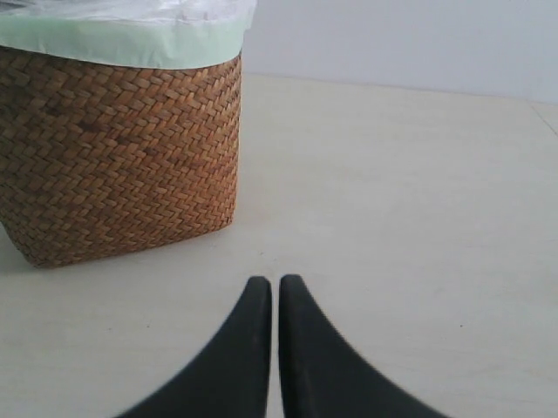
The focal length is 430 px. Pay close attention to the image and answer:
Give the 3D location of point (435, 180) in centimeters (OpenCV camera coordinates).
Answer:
(16.9, -0.9, 46.6)

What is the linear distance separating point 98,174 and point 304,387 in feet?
0.79

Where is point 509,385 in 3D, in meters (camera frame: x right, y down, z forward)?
(0.150, 0.128, 0.282)

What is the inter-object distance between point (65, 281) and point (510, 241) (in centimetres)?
37.6

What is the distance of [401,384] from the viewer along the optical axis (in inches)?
10.90

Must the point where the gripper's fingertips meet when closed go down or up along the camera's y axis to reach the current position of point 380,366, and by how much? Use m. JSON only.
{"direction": "down", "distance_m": 0.085}

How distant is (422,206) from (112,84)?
31.0 centimetres

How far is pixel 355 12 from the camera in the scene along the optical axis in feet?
1.93

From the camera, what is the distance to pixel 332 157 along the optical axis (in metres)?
0.49

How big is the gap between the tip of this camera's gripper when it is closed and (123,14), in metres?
0.16

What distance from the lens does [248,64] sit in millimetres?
647

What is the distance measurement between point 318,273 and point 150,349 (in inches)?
5.41

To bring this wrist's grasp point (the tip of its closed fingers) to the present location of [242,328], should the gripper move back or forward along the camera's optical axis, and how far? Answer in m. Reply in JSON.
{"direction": "back", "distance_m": 0.034}

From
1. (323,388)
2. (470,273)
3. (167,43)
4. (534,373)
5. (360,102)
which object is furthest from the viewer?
(360,102)

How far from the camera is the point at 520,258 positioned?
379 mm

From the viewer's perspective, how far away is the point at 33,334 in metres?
0.28

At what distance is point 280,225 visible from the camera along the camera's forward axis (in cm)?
38.7

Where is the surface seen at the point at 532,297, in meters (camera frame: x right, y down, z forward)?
(0.201, 0.086, 0.344)

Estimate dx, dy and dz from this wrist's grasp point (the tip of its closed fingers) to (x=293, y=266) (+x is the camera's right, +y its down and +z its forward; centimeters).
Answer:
(1.2, 3.1, 23.0)

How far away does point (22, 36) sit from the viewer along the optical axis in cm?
19.8

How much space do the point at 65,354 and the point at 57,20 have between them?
200 millimetres

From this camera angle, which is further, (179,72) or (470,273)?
(470,273)

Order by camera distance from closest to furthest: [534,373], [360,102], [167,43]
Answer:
1. [167,43]
2. [534,373]
3. [360,102]

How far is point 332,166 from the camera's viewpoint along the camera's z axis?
0.47 m

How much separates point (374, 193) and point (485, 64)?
324mm

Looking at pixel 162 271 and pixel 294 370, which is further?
pixel 162 271
